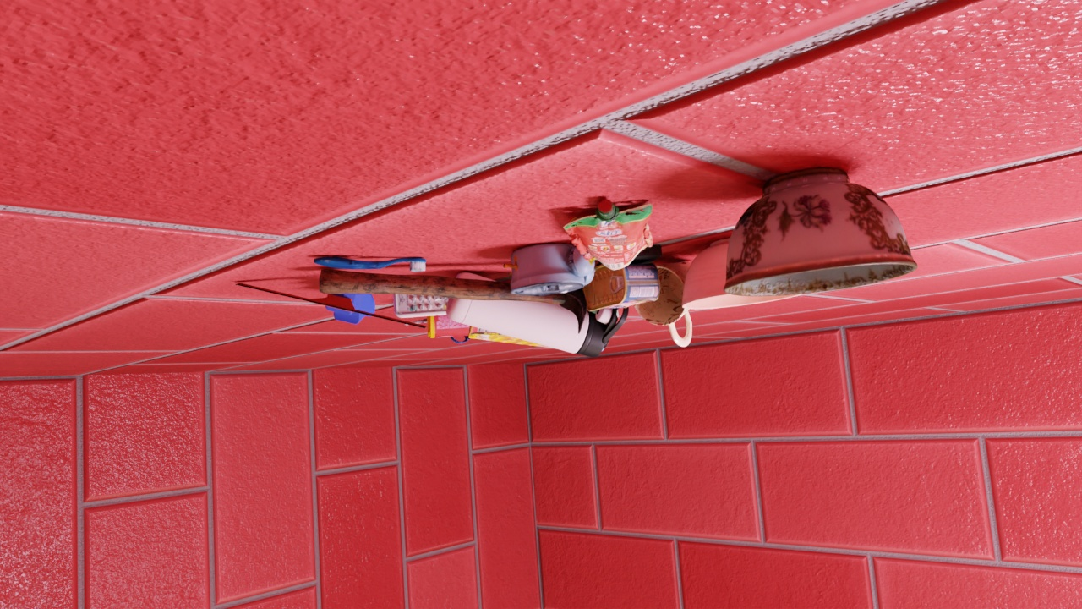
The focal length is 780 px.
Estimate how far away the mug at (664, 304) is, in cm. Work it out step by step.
Endpoints: (671, 261), (678, 346)
True span ≈ 11.7 cm
Span in the image = √((678 − 671)² + (346 − 261)²) = 85 px
Depth = focal length × true span ÷ span in the image = 780 × 11.7 ÷ 85 = 107.4 cm
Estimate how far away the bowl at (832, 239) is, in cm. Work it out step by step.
Endpoints: (724, 290), (914, 258)
True span ≈ 17.0 cm
Span in the image = √((914 − 724)² + (290 − 258)²) = 193 px
Depth = focal length × true span ÷ span in the image = 780 × 17.0 ÷ 193 = 68.7 cm
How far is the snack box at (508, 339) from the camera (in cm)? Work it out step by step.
Endpoints: (468, 337), (541, 345)
True span ≈ 10.9 cm
Span in the image = √((541 − 468)² + (345 − 337)²) = 73 px
Depth = focal length × true span ÷ span in the image = 780 × 10.9 ÷ 73 = 116.5 cm
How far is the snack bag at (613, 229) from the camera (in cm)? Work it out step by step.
Endpoints: (565, 231), (651, 231)
True span ≈ 8.6 cm
Span in the image = 651 − 565 = 86 px
Depth = focal length × true span ÷ span in the image = 780 × 8.6 ÷ 86 = 78.0 cm
